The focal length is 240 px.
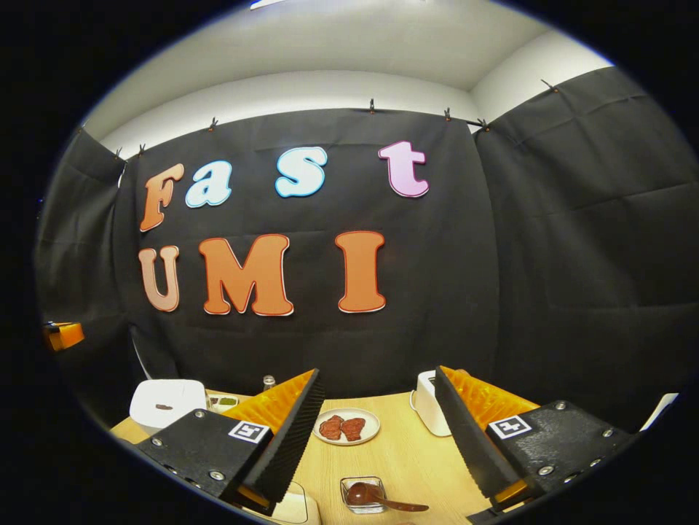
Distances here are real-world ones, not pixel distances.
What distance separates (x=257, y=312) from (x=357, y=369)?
0.45 meters

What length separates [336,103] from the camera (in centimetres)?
90.0

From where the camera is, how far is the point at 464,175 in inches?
35.07

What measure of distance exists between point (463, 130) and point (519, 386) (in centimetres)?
135.7

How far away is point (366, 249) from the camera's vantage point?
0.83 metres

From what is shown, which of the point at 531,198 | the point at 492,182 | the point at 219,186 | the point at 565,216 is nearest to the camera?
the point at 565,216

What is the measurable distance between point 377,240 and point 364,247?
0.187 feet

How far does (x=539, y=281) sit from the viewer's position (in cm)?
62.6

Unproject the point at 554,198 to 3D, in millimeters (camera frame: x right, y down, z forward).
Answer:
(719, -269, 557)

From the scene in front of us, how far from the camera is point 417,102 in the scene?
0.96 m

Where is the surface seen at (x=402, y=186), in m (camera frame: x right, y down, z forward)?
(0.204, -0.345, 0.862)

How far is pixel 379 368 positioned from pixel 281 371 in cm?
38.7

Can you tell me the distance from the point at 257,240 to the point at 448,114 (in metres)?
1.15

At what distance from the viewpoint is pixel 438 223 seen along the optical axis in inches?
34.12

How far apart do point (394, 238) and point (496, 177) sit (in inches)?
24.42

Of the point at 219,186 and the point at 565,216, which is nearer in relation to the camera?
the point at 565,216

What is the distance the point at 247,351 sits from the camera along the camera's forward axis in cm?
78.7

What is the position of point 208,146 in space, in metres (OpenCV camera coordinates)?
(-0.655, -0.592, 0.784)

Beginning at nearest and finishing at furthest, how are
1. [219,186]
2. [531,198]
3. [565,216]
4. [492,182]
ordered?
1. [565,216]
2. [531,198]
3. [219,186]
4. [492,182]

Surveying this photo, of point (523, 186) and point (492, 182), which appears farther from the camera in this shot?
point (492, 182)

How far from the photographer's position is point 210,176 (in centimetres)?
78.8

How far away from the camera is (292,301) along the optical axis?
2.651 feet
